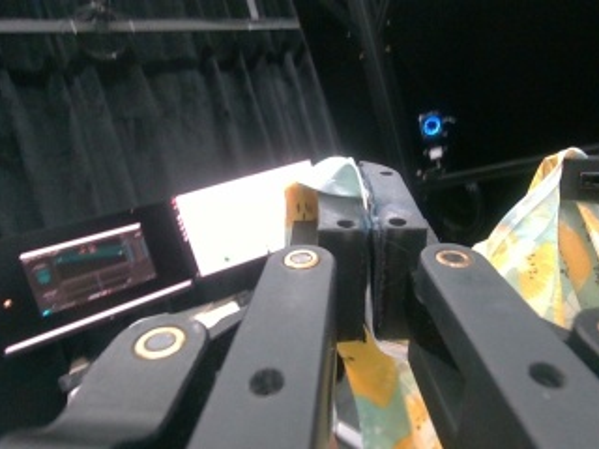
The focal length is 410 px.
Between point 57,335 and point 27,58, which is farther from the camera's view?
point 27,58

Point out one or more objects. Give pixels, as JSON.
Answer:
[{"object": "bag", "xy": [543, 260]}]

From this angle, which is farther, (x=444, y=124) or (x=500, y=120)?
(x=444, y=124)

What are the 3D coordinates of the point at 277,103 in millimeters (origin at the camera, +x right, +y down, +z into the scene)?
(-114, -662, 2248)

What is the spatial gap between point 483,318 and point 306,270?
0.032 metres

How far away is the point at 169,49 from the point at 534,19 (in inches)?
63.03

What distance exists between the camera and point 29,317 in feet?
4.375

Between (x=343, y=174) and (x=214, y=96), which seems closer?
(x=343, y=174)

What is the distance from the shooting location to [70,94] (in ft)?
5.850

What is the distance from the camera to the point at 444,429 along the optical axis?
7.0cm

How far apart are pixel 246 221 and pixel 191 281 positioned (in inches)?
12.03

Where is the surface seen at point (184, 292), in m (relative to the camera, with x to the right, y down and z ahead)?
(-0.428, 0.257, 1.565)

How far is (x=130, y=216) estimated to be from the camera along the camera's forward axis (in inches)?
58.68

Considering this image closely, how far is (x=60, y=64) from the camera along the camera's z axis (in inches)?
69.98

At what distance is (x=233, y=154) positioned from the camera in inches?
82.68

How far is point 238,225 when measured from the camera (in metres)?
1.626

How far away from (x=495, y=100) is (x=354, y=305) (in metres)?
1.277

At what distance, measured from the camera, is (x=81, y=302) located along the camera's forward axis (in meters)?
1.401
